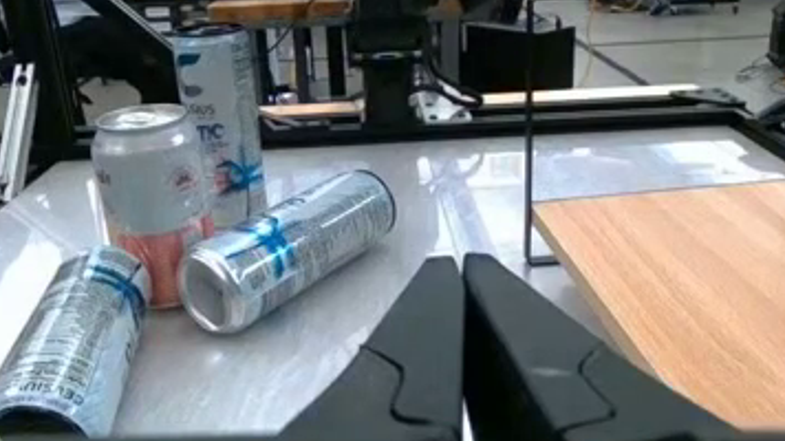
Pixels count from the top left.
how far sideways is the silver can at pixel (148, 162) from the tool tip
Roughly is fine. 0.15 m to the left.
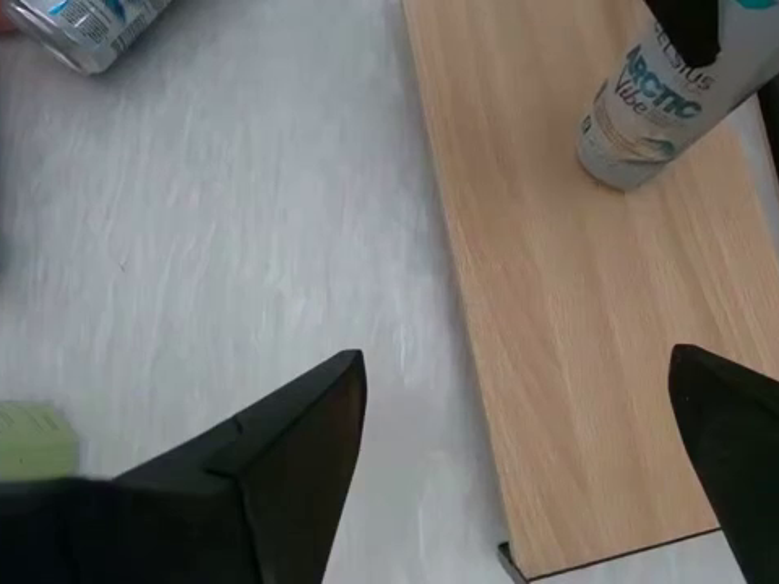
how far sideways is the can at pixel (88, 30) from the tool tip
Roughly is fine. 0.23 m to the left.
